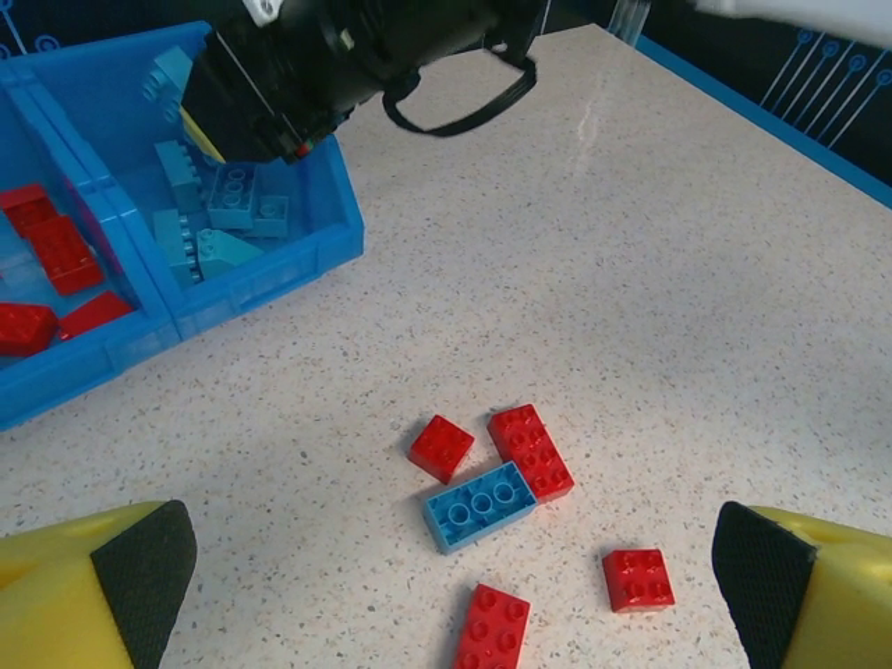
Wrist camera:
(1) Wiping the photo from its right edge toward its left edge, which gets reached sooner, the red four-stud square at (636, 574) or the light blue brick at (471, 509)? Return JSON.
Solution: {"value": "the red four-stud square"}
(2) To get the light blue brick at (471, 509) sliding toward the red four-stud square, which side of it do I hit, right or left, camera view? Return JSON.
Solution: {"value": "left"}
